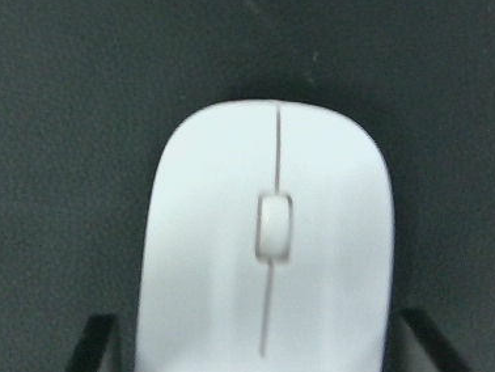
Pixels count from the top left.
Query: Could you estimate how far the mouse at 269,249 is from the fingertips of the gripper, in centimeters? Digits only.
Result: 3.9
